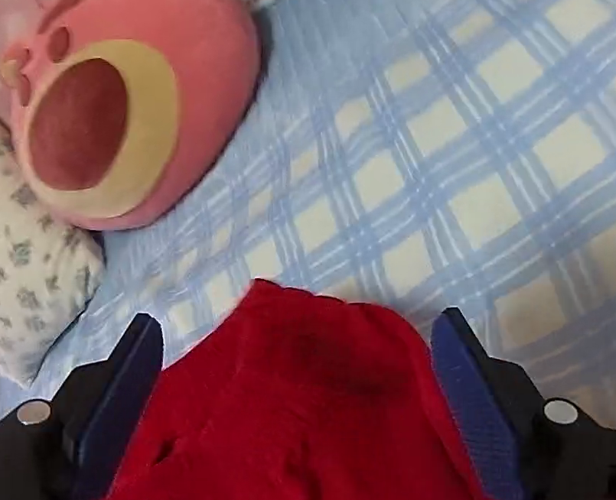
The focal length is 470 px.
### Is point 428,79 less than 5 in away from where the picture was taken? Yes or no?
No.

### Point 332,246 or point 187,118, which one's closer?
point 332,246

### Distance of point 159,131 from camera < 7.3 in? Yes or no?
No.

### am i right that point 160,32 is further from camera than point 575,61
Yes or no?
Yes.

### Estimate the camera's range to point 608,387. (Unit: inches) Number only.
5.7

